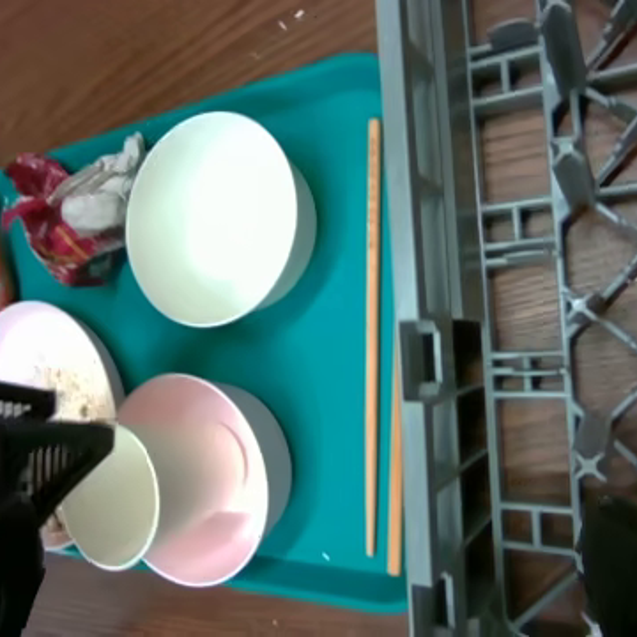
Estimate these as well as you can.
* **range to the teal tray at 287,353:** 34.8 centimetres
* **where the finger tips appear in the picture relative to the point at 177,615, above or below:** above
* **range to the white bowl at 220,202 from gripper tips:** 29.0 centimetres
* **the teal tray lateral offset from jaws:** 1.6 centimetres left
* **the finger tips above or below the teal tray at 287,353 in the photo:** below
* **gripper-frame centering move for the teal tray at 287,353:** 1.6 centimetres left / 9.4 centimetres down
